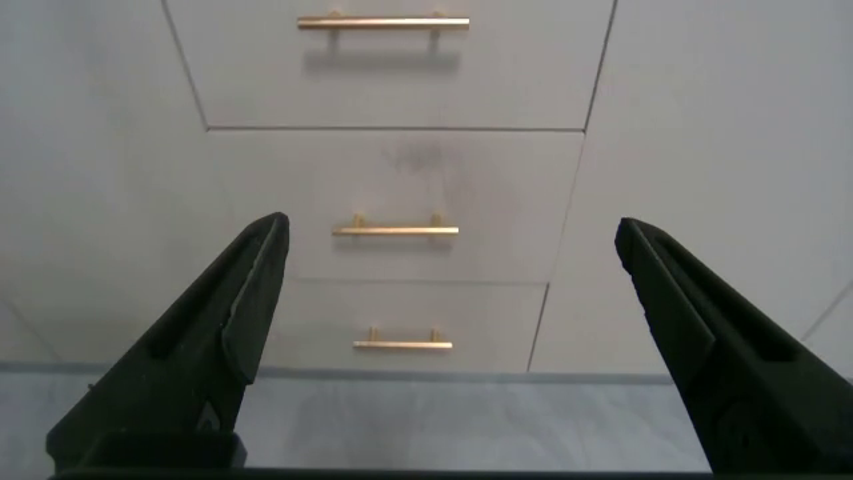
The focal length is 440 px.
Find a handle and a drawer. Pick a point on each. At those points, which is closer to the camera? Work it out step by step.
Handle: at (375, 344), depth ~ 62.8 cm
Drawer: at (501, 74), depth ~ 39.4 cm
Depths: 39.4 < 62.8
Closer to the camera: drawer
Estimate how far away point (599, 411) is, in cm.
74.8
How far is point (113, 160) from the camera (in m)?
0.466
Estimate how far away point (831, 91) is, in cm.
40.4
